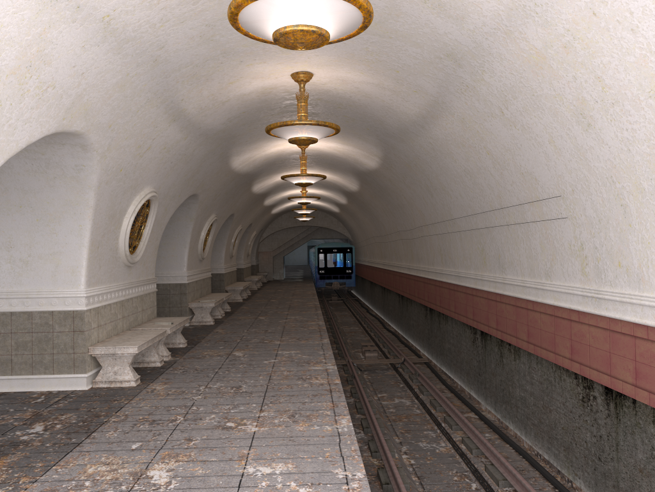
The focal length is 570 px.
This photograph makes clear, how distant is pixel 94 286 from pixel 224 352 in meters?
2.74

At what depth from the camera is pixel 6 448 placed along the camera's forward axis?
4.86 metres

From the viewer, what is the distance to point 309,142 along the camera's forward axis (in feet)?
24.7

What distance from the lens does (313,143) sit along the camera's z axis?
25.0 feet

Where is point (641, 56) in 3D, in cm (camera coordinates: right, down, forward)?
(211, -128, 381)

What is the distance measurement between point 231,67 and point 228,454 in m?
4.42

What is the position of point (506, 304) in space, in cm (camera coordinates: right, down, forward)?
(257, 84, 814)

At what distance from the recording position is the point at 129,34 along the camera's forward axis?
4897mm

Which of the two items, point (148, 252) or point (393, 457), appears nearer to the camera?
point (393, 457)

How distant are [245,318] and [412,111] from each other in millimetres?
7851

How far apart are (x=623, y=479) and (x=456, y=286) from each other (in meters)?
5.64

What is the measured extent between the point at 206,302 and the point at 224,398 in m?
6.92

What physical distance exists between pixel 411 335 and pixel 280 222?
54.9ft

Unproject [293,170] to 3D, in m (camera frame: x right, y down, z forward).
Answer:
(-0.99, -2.17, 16.41)

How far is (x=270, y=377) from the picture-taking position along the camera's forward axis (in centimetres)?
743

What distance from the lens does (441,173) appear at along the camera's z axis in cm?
950

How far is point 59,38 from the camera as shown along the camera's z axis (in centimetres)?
425

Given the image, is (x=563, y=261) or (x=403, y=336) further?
(x=403, y=336)

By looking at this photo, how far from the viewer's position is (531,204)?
22.1 ft

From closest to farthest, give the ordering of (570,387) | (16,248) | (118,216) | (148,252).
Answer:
(570,387) < (16,248) < (118,216) < (148,252)

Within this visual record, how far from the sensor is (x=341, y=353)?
1435cm

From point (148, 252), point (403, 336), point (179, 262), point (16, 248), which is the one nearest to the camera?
point (16, 248)

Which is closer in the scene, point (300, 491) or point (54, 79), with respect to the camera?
point (300, 491)
